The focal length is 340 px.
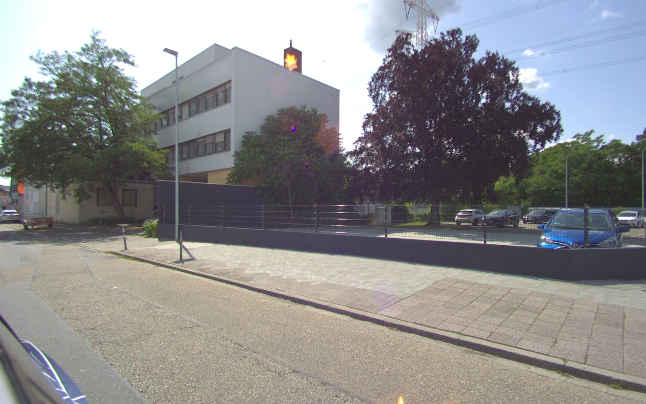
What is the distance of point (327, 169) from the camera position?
2431 cm

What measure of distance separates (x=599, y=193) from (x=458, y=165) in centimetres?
5593

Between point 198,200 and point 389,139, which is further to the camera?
point 389,139

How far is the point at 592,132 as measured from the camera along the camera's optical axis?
63470 millimetres

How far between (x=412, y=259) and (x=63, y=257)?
34.9 feet

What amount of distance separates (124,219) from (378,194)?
70.5 feet

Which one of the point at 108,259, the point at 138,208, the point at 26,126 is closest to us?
the point at 108,259

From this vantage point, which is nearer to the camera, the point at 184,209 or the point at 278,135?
the point at 184,209

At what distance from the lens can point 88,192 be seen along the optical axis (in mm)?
23414

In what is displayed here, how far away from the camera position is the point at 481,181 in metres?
23.2

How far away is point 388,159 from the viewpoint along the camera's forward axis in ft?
78.0

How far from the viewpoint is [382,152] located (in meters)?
23.8

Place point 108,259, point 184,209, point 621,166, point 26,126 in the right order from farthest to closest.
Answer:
point 621,166 > point 26,126 > point 184,209 > point 108,259

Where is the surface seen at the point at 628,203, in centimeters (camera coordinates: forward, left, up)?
(5683, -5257, -40)

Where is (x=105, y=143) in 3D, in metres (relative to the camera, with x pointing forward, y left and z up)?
(26.98, 17.08, 4.45)

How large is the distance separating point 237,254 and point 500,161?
2009 centimetres

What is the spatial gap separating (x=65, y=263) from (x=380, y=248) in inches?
349

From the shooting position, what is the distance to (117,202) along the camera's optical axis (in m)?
29.0

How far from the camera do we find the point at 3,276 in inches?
299

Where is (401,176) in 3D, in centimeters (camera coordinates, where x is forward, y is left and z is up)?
(2427, -606, 167)

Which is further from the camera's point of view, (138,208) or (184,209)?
(138,208)

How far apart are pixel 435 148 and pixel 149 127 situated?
24035 millimetres

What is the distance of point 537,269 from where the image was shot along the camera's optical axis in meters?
6.88
